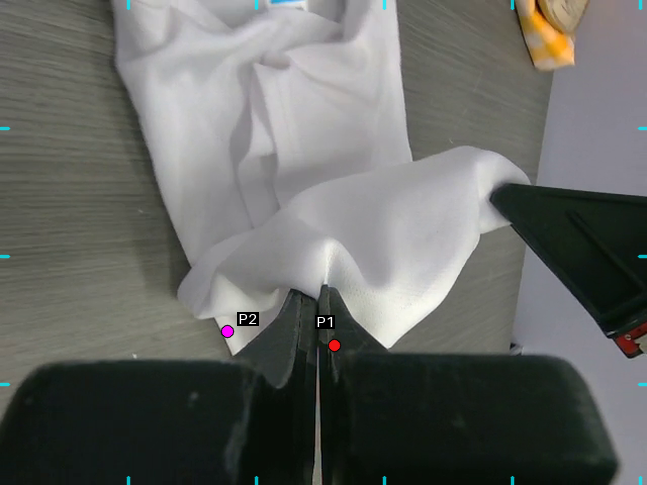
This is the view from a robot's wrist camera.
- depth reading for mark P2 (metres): 0.239
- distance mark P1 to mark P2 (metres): 0.167
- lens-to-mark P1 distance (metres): 0.086
